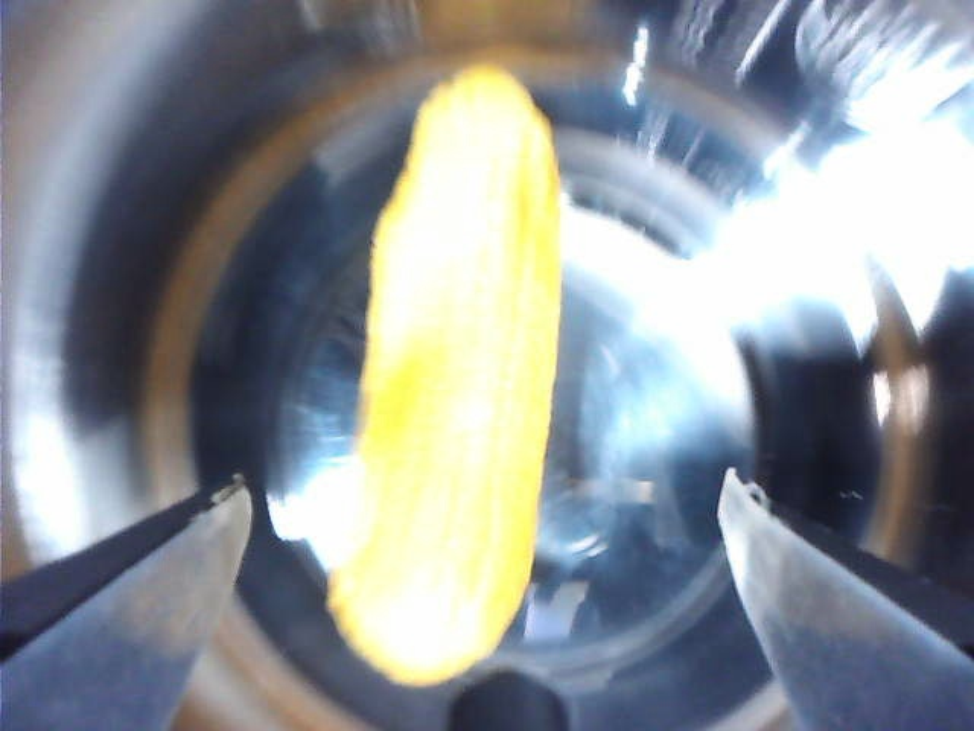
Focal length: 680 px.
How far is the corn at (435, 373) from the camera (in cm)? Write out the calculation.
Real span: about 4.8 cm
Edges: (364, 364), (553, 388)
Span in pixels = sqrt((553 - 364)^2 + (388 - 364)^2) = 191 px
Depth = focal length * real span / span in pixels = 680 * 4.8 / 191 = 17.1 cm
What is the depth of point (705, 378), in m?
0.23
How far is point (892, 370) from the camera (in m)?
0.22
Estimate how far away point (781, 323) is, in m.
0.22
